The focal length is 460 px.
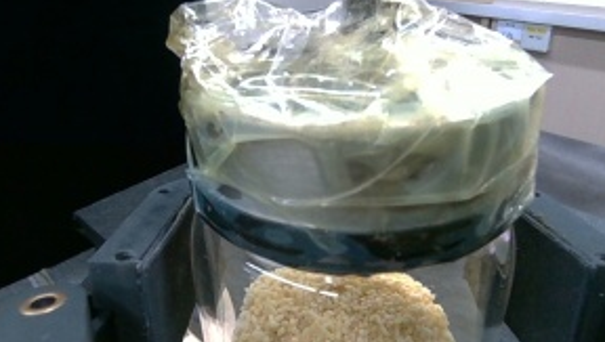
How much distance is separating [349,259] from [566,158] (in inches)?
89.81

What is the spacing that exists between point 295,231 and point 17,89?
3.920 ft

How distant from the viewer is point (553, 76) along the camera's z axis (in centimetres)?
144.6

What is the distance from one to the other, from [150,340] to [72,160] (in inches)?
49.70

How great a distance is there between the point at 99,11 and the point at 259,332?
1.21 meters

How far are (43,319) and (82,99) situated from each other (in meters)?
1.23

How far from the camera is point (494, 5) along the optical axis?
4.799 feet

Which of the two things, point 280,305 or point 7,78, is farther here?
point 7,78

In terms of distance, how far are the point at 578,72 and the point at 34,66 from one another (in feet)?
4.92

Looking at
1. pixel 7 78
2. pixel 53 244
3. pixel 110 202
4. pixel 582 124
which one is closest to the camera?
pixel 110 202

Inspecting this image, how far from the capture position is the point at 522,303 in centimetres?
8.4

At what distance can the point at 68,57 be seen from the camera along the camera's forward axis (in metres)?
1.09

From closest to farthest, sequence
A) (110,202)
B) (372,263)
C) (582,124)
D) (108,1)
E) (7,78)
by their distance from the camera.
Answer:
(372,263), (110,202), (7,78), (108,1), (582,124)

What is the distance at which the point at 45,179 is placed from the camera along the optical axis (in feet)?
3.81

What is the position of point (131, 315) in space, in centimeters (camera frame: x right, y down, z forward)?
(-2.6, 2.2, 7.0)

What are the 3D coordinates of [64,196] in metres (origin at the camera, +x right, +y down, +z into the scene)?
(-0.635, 0.067, 1.212)

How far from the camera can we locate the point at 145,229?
0.08 meters

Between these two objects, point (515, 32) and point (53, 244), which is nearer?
point (53, 244)

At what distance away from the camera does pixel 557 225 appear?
7.8cm

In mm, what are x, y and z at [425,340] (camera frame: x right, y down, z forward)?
(18, 25, 67)

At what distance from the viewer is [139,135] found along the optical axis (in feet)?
4.26

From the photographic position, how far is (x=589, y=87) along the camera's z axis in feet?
4.54

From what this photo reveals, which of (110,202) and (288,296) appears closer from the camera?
(288,296)
